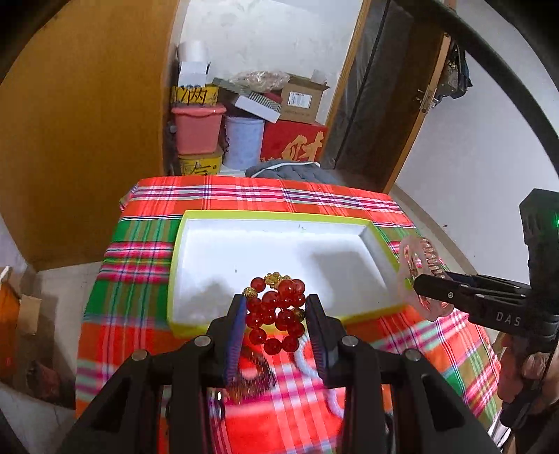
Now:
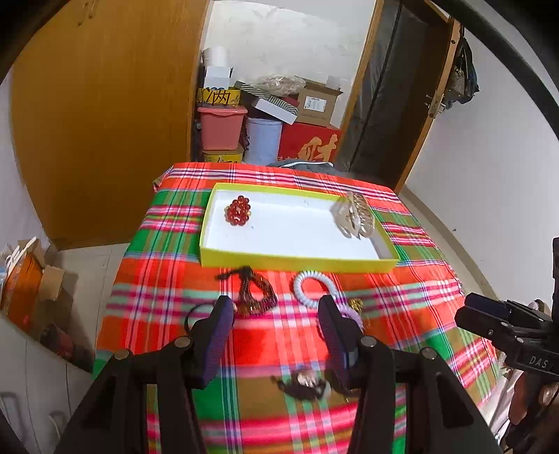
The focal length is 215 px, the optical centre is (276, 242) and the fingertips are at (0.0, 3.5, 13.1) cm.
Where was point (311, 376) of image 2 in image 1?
out of view
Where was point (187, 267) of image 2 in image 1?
[156, 337]
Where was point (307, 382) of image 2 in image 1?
out of view
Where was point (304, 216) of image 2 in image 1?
[298, 244]
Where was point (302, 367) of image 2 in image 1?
[311, 449]
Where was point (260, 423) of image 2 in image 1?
out of view
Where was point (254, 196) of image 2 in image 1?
[235, 223]
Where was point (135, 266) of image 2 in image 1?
[95, 336]
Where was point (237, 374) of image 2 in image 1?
out of view
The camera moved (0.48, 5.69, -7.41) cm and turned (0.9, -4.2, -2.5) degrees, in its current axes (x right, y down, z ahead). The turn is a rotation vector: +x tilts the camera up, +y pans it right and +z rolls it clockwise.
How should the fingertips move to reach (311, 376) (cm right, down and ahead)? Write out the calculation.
Match in image 1: out of view, so can't triangulate
Estimated depth ~ 17.6 cm
Right of the camera ~ 3.3 cm
Down from the camera ~ 12.9 cm
From the fingertips = (right, down, depth) - fingertips = (3.3, 12.9, 17.6) - (0.0, 3.5, 13.1) = (3.3, 9.4, 4.5) cm
Between the fingers? no
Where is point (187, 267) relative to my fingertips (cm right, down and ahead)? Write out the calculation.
Match in image 1: (156, 337)
Lens distortion: too large to triangulate
Estimated depth ~ 24.6 cm
Right of the camera ~ -10.9 cm
Down from the camera ~ 3.0 cm
From the fingertips = (right, down, depth) - fingertips = (-10.9, 3.0, 24.6) - (0.0, 3.5, 13.1) = (-10.9, -0.5, 11.5) cm
Between the fingers? no
